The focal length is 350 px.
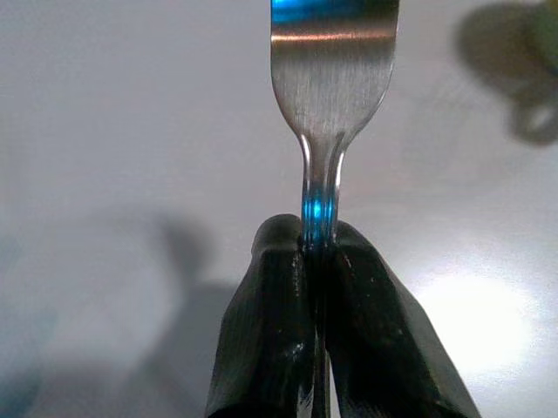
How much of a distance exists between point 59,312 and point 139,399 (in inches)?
1.75

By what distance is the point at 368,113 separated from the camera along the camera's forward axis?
0.299 ft

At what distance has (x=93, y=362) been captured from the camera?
121 millimetres

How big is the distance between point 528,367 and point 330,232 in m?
0.100

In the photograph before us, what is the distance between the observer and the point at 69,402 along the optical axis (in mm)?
115

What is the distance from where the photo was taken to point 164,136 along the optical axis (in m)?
0.165

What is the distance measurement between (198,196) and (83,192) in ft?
0.164

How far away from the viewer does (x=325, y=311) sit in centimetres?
7.7

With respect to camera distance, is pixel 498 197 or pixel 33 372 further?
pixel 498 197

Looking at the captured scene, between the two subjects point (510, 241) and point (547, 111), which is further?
point (547, 111)

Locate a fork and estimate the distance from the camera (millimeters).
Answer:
(330, 52), 89 millimeters

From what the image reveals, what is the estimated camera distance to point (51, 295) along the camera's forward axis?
13.1 cm

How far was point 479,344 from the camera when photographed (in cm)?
12.7

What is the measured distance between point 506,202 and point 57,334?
0.187 m

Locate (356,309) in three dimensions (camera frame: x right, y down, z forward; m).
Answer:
(0.014, 0.019, 0.064)

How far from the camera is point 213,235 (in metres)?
0.143

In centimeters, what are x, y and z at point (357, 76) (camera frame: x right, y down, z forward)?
(2.1, -3.4, 9.1)
